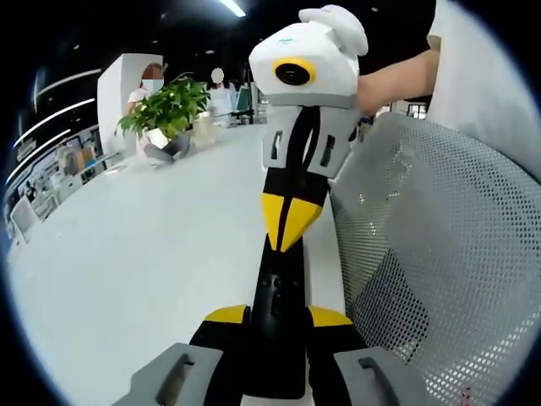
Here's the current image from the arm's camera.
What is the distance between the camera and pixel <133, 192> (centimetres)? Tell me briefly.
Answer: The picture puts pixel <133, 192> at a depth of 31.7 cm.
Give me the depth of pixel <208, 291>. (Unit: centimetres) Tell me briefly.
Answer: The distance from the camera to pixel <208, 291> is 13.8 cm.
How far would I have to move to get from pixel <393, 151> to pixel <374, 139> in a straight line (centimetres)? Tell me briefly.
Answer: The distance from pixel <393, 151> to pixel <374, 139> is 5.0 cm.
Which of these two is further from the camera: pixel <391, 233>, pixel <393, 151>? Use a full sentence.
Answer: Out of pixel <391, 233> and pixel <393, 151>, the one further from the camera is pixel <393, 151>.
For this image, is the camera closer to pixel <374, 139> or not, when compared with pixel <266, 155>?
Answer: No.
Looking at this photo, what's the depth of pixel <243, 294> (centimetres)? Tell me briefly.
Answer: In camera coordinates, pixel <243, 294> has a depth of 13.8 cm.
